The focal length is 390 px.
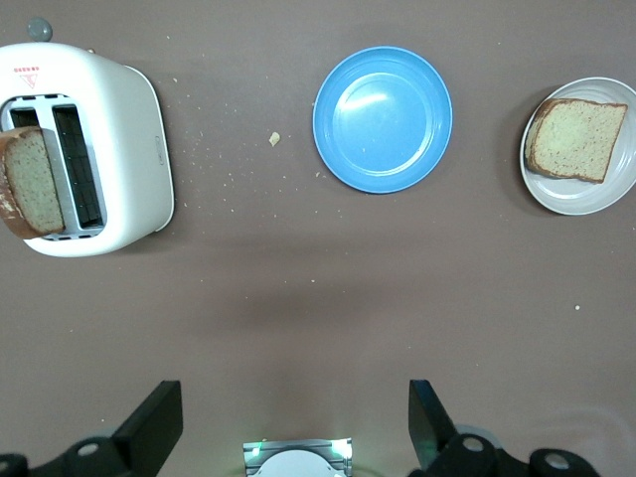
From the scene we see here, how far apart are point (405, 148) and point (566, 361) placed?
1.576 ft

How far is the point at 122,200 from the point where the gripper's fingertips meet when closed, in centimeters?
34.7

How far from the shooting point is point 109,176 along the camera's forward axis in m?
0.41

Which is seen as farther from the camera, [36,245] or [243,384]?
[243,384]

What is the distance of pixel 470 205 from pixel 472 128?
0.12 m

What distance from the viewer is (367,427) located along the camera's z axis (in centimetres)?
69.2

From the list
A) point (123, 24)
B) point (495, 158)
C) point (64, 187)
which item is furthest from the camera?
point (495, 158)

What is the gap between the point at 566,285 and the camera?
642mm

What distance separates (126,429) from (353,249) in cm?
50.8

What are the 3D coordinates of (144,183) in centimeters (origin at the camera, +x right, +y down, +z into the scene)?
(-21.3, -7.2, 46.3)

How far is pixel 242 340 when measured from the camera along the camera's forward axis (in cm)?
63.8

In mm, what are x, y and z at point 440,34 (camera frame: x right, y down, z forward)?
(169, -295, 540)

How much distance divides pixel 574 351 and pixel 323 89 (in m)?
0.62

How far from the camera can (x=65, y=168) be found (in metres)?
0.41

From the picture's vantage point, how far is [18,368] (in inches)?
24.88

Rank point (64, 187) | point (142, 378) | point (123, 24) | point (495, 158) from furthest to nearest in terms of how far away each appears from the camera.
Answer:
point (142, 378)
point (495, 158)
point (123, 24)
point (64, 187)

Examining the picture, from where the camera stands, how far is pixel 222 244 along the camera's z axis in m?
0.60

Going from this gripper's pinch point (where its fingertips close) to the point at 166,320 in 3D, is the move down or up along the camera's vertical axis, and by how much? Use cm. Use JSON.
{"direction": "down", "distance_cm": 6.4}

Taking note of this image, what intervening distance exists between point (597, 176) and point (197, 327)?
664mm

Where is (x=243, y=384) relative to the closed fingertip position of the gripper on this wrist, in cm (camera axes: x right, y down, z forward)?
(-12.2, 18.0, 49.4)

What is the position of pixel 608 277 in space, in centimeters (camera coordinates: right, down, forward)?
(48.3, 5.9, 64.2)

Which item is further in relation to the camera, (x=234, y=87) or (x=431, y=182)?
(x=431, y=182)

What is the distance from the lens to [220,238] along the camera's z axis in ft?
1.95

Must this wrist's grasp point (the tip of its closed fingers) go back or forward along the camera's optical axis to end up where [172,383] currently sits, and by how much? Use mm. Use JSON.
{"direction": "back", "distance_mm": 21}

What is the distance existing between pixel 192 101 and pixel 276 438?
0.58m

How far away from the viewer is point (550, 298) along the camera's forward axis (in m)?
0.65

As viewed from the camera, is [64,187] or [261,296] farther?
[261,296]
